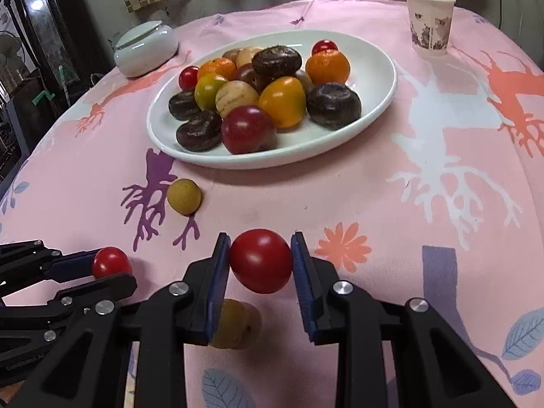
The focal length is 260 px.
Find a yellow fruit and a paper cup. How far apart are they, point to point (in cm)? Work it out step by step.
Yellow fruit: at (185, 195), depth ~ 17.5 cm
Paper cup: at (429, 8), depth ~ 20.6 cm
Offset across the image ~ 33.3 cm
Depth offset = 20.6 - 17.5 = 3.1 cm
Straight-line distance = sqrt(offset across the image**2 + depth offset**2) = sqrt(33.3**2 + 3.1**2) = 33.4 cm
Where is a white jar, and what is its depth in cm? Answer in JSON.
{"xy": [144, 48], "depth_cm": 40.0}
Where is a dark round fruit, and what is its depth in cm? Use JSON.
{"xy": [332, 106], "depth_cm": 18.4}
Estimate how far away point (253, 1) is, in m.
0.878
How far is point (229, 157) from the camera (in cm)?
16.1
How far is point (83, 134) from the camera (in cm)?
33.8
